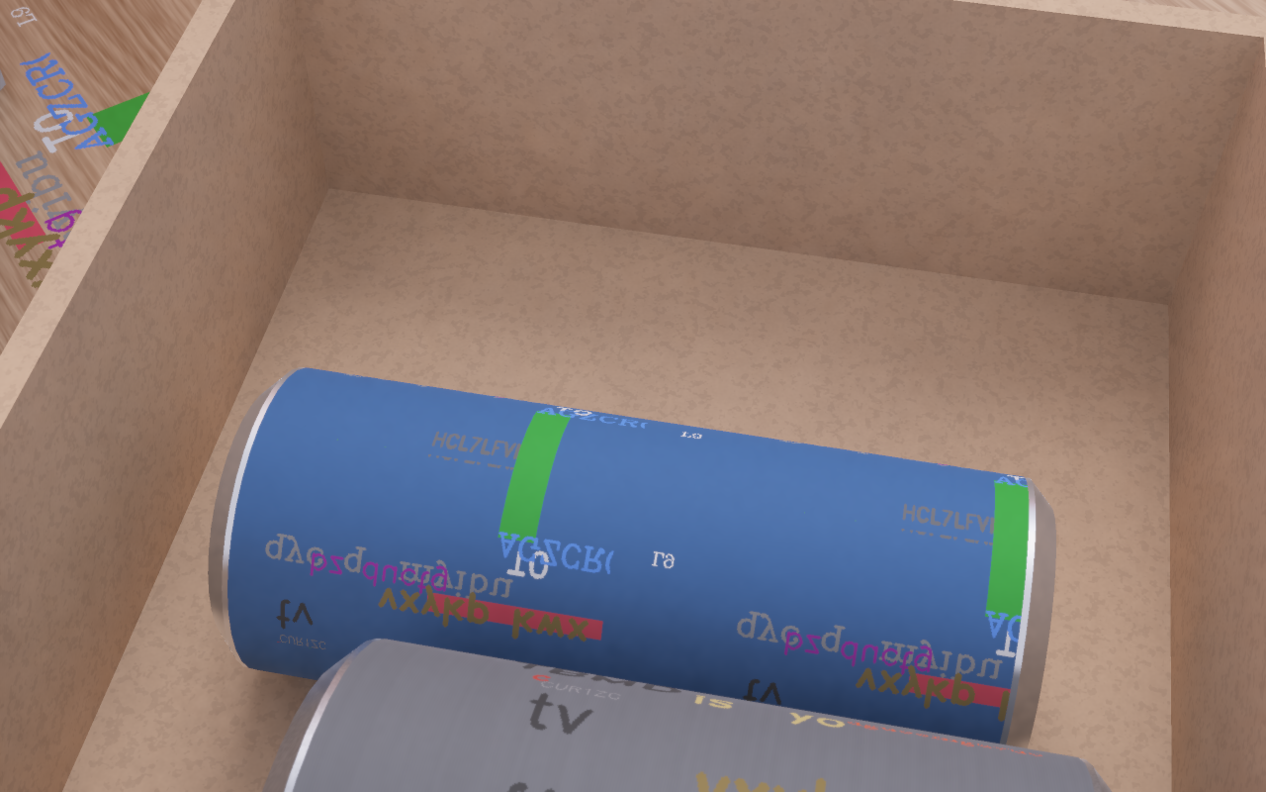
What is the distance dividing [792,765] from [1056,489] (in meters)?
0.135

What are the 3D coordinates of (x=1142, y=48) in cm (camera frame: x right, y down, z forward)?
(9.5, -6.5, 31.9)

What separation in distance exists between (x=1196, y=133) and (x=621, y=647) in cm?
15.7

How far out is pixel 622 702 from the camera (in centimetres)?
23.1

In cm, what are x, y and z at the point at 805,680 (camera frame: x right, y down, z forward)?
(2.7, 4.4, 26.4)

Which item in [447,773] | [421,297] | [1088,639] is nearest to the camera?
[447,773]

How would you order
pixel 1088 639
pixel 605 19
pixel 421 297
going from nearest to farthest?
pixel 1088 639
pixel 605 19
pixel 421 297

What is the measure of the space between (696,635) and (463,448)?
0.158ft

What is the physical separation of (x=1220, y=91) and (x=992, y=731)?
13.7cm

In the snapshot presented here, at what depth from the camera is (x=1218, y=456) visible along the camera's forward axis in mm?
299

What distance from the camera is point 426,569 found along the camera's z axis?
0.884 ft

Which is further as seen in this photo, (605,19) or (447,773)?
(605,19)

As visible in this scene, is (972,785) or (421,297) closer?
(972,785)

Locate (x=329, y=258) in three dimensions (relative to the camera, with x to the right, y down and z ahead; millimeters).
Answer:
(-67, -30, 377)

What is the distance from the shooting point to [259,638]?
28.0 cm

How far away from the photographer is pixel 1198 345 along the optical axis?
0.330m

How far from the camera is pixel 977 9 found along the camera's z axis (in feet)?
1.050

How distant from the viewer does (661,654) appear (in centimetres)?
26.6

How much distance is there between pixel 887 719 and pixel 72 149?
24.6 centimetres

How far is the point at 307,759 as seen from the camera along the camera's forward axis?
218 mm

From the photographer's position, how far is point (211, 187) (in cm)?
32.1

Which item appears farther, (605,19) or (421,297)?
(421,297)

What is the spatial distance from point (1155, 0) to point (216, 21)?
0.247 m
